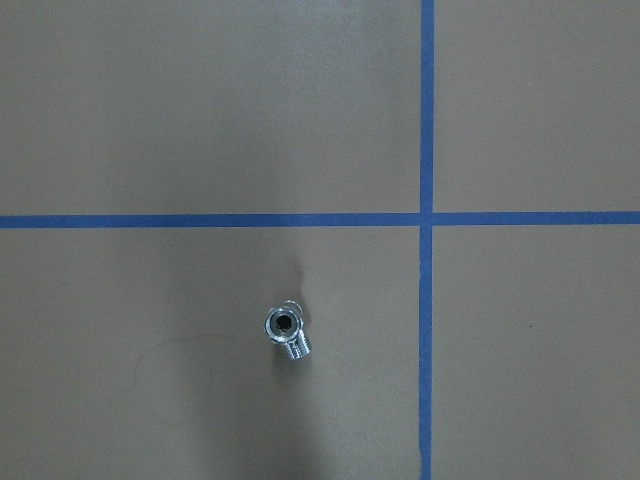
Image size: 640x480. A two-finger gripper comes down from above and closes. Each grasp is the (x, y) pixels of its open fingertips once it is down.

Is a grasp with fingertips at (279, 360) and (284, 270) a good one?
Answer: Yes

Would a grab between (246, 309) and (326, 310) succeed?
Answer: Yes

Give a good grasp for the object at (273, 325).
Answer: [[257, 304], [315, 327]]

